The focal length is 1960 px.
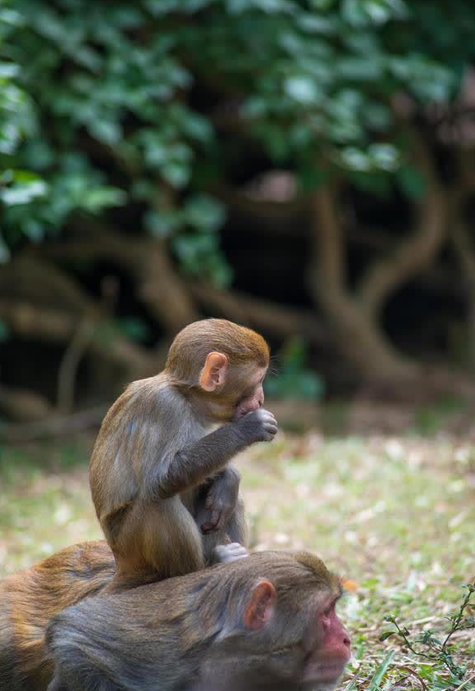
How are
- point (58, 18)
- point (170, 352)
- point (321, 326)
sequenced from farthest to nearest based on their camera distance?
point (321, 326), point (58, 18), point (170, 352)

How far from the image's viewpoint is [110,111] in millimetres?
13252

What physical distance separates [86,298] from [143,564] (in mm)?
10214

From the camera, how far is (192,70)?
15.7 meters

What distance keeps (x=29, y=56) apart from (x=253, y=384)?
6151 millimetres

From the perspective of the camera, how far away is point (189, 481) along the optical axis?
6.54m

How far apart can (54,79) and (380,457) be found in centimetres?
351

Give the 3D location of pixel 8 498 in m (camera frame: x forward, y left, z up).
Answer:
(12.25, 1.43, -0.96)

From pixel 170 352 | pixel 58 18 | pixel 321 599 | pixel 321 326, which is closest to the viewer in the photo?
pixel 321 599

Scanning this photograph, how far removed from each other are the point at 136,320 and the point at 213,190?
4.50ft

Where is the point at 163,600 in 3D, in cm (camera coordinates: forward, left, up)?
(606, 23, -79)

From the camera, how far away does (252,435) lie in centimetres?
677

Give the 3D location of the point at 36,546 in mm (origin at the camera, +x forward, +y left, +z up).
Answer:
(10463, 1075, -1075)

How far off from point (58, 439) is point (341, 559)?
6040 millimetres

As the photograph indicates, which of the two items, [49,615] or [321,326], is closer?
[49,615]

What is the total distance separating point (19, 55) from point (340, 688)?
7.06m

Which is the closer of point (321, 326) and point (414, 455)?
point (414, 455)

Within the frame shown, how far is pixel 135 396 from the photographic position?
696 centimetres

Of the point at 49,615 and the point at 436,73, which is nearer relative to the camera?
the point at 49,615

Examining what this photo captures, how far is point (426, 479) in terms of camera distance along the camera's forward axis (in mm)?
12487

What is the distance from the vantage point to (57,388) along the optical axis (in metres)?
18.3

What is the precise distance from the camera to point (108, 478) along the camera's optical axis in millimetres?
6728

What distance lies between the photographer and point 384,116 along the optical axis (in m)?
15.3
